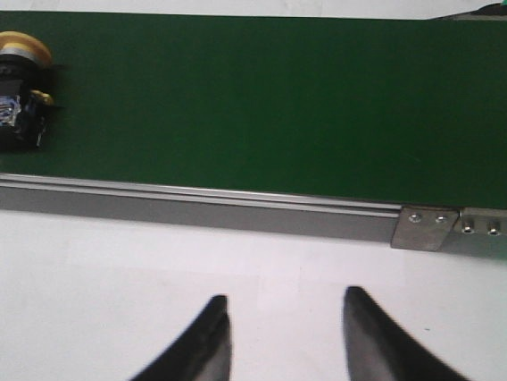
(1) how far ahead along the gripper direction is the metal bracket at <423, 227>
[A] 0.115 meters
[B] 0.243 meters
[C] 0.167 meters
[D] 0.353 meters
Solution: C
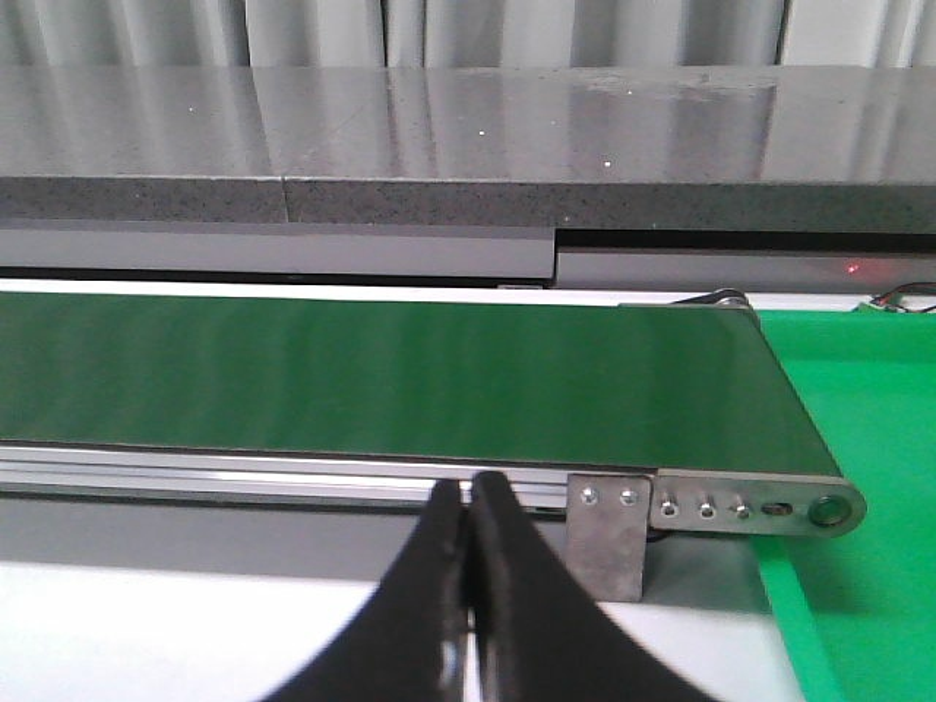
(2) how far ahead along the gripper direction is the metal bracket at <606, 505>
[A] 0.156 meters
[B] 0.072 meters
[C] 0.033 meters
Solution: A
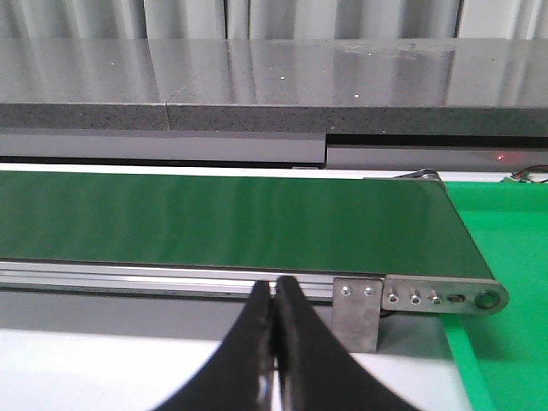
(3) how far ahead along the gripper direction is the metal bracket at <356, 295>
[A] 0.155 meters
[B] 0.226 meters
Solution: A
